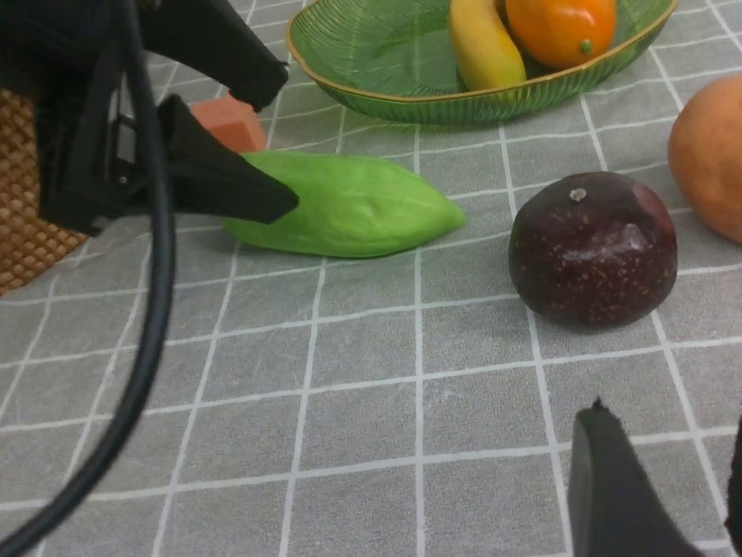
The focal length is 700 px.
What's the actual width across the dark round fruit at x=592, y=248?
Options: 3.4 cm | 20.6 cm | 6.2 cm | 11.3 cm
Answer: 6.2 cm
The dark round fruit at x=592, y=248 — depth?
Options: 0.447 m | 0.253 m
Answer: 0.253 m
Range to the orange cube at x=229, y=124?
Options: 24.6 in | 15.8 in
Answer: 15.8 in
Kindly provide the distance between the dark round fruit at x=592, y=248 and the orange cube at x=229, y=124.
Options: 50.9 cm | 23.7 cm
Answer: 23.7 cm
